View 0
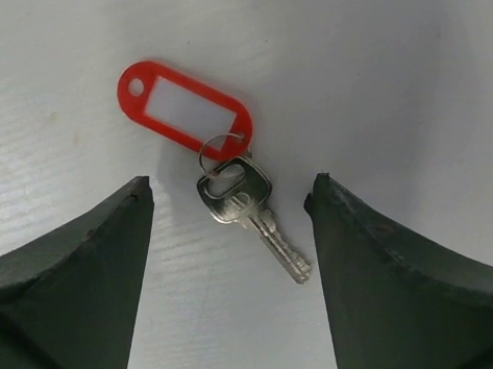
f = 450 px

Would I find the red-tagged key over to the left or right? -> left
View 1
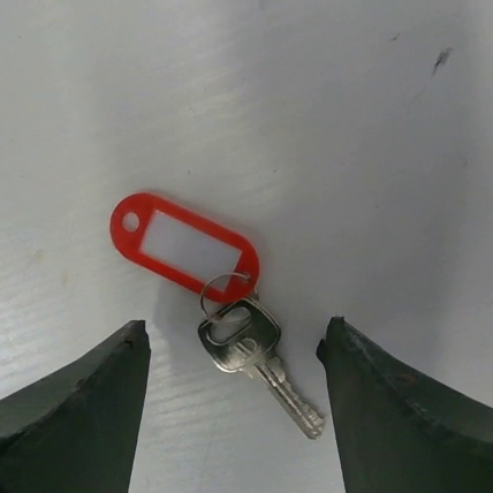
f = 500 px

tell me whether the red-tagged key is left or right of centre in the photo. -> left
